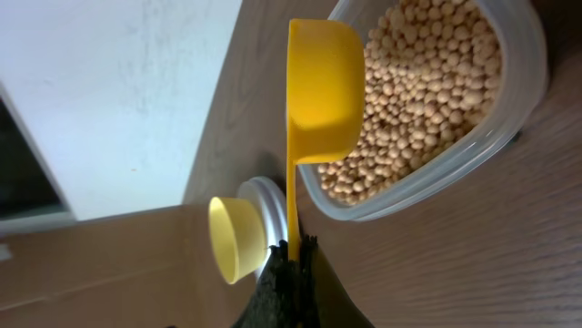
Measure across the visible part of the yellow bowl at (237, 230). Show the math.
Real size ≈ 10.0 cm
Edge pixels: (231, 198), (244, 276)
Size in the image = √((244 - 231)² + (276 - 198)²) = 79 px
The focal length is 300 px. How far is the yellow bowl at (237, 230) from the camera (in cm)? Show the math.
Distance = focal length × real size / size in the image = 300 × 10.0 / 79 = 38.0 cm
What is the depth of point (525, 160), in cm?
16.4
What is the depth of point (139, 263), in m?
1.036
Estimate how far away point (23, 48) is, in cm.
44.3
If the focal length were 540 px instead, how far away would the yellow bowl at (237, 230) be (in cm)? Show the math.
Distance = focal length × real size / size in the image = 540 × 10.0 / 79 = 68.4 cm
